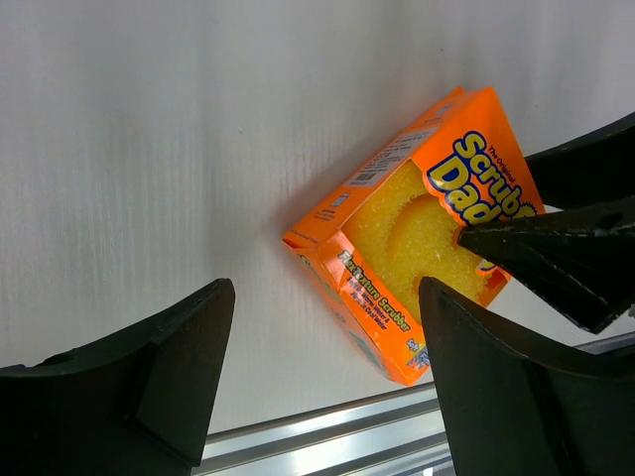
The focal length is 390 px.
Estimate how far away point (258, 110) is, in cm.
19.3
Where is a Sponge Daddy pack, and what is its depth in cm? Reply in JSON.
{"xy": [452, 173], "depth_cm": 19.7}
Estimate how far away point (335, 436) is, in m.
0.247
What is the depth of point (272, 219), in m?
0.206
